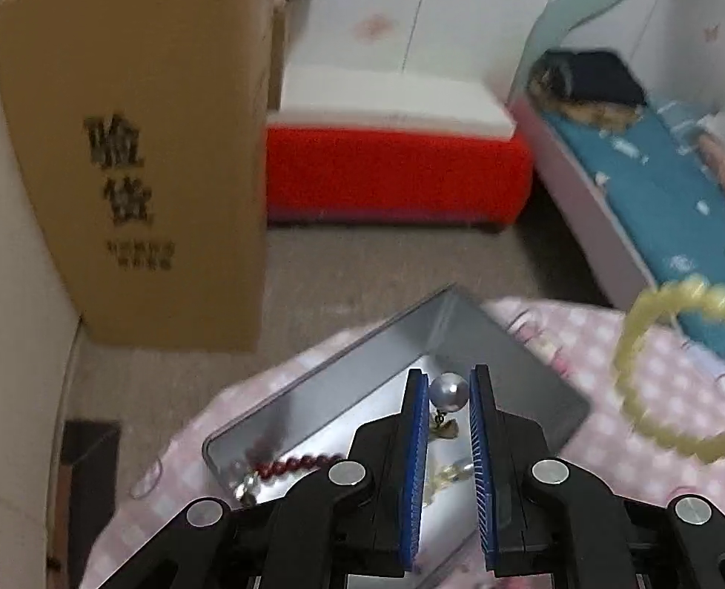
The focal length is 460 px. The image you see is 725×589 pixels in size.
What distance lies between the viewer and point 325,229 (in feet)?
4.540

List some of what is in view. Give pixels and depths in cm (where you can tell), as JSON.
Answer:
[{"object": "pearl earring", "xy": [450, 392], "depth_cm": 12.7}, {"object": "open metal tin", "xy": [528, 376], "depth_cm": 21.3}, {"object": "yellow bead bracelet", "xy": [698, 376]}]

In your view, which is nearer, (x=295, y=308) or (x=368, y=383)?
(x=368, y=383)

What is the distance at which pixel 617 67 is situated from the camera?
3.723 ft

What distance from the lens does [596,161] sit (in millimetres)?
1057

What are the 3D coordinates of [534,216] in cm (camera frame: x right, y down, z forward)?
(61.1, -27.9, 154.7)

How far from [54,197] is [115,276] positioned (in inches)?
8.85

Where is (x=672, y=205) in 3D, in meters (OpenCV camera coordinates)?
(0.799, -0.230, 0.979)

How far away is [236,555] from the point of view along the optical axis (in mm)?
71

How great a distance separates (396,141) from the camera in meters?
1.126

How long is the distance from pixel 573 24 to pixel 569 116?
35.8cm

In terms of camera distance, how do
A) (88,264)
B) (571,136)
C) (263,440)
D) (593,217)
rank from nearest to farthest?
(263,440) < (88,264) < (593,217) < (571,136)

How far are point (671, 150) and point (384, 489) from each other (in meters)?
1.596

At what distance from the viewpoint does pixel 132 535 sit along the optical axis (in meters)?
0.188

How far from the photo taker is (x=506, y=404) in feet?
0.781

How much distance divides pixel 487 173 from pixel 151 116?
0.922 metres

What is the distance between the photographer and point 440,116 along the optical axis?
3.766ft

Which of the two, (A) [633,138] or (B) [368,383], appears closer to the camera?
(B) [368,383]
